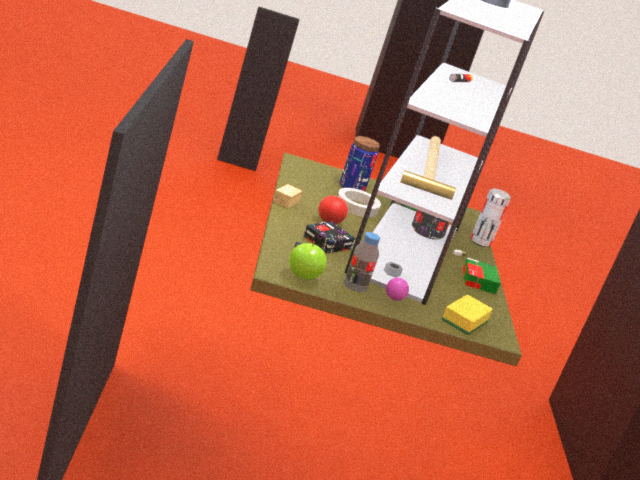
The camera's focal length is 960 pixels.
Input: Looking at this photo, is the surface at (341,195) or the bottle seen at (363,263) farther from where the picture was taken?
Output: surface at (341,195)
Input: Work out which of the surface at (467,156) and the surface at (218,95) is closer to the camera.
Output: surface at (467,156)
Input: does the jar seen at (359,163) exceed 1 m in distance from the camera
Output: yes
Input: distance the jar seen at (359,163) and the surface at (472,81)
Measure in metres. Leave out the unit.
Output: 0.35
